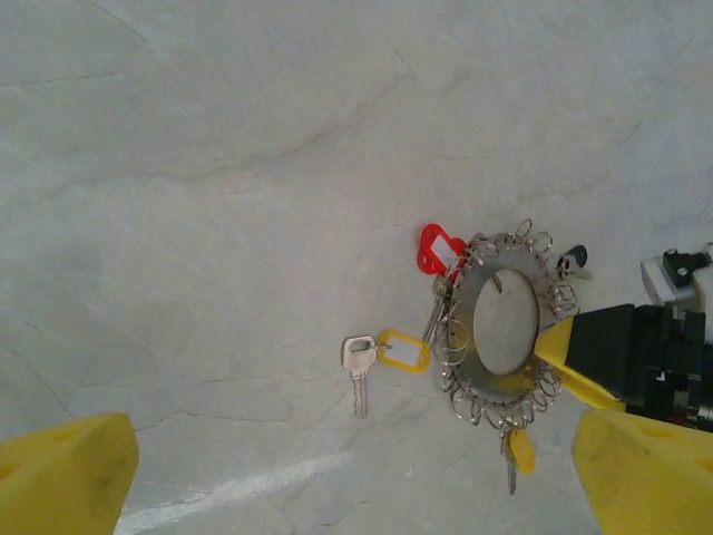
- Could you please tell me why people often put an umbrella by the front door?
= They keep it there so it is easy to grab on the way out when it rains.
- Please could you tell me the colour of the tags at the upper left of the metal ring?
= Red
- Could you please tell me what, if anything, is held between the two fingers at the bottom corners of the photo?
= Nothing
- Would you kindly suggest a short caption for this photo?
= Keys around a metal ring
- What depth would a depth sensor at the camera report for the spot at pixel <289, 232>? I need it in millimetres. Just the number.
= 251
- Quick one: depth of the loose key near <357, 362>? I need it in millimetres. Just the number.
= 273
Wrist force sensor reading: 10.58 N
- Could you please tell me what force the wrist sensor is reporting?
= The wrist sensor is reporting a force of 10.58 N.
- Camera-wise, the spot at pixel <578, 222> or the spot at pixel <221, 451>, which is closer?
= spot at pixel <221, 451>
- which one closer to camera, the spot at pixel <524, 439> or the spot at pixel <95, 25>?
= spot at pixel <95, 25>
